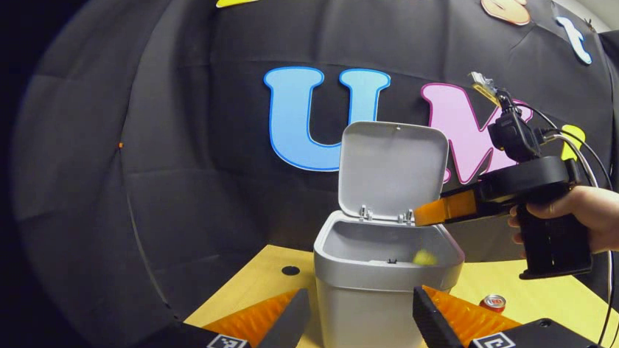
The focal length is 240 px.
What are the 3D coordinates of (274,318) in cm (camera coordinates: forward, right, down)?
(10.3, -2.3, 8.5)

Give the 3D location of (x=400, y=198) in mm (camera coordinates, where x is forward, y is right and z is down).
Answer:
(414, 169, 53)

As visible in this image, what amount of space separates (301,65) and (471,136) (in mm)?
500

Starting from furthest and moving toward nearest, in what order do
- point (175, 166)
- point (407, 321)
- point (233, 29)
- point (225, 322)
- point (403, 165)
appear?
point (175, 166)
point (233, 29)
point (403, 165)
point (407, 321)
point (225, 322)

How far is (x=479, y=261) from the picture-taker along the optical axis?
25.08 inches

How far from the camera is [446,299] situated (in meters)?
0.099

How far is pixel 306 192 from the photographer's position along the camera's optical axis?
67.8cm

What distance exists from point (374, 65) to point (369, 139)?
280mm

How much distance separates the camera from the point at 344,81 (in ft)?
1.802

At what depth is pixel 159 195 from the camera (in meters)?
0.685

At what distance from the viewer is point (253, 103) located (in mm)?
614

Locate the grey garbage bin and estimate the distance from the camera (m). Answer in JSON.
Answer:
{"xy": [362, 310], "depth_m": 0.266}

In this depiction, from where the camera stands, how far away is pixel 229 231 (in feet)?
2.636

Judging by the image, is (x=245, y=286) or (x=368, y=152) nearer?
(x=368, y=152)

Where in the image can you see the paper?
(424,257)

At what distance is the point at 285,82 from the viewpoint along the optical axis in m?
0.577

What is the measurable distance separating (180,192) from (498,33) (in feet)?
3.803

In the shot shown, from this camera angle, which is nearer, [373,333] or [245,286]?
[373,333]

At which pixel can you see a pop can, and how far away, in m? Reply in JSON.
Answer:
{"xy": [496, 302], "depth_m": 0.304}

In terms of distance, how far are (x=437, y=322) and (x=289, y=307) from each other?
8.1 cm
